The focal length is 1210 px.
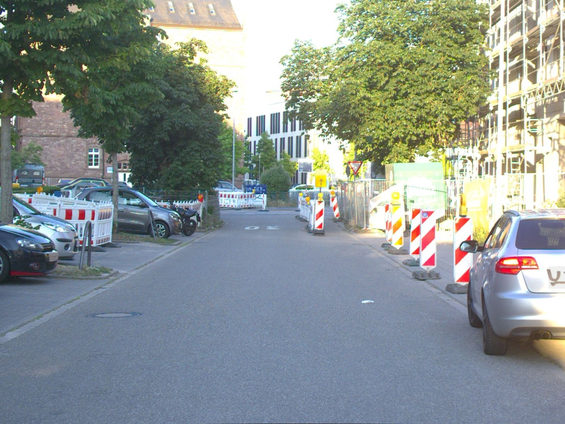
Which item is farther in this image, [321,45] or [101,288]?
[321,45]

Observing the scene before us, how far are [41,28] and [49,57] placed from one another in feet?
2.29

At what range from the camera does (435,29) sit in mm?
48551

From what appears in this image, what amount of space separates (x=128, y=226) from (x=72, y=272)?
13.5 m

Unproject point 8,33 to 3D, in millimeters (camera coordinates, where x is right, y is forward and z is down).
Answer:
(-4905, 21733, -3169)

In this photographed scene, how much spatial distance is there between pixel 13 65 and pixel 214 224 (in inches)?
1146

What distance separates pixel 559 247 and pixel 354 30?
39857mm

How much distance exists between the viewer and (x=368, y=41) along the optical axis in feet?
165

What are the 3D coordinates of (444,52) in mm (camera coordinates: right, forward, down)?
(6358, 47436, -6229)

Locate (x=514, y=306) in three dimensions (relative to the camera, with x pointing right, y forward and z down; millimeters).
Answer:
(2096, 10915, 852)

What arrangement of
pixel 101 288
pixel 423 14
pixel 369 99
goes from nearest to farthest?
pixel 101 288 → pixel 369 99 → pixel 423 14

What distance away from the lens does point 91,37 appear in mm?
20452

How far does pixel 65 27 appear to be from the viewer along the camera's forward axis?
21.0m

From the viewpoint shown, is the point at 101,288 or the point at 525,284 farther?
the point at 101,288

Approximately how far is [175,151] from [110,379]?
40.4 meters

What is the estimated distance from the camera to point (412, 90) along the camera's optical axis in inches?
1879

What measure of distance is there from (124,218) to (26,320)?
2060 cm

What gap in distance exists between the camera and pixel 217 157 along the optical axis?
49.6m

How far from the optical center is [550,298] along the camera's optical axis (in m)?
10.8

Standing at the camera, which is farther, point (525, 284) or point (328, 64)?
point (328, 64)

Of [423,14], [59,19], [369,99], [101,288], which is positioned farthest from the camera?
[423,14]

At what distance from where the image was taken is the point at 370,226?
160 feet

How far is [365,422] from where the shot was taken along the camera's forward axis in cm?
844
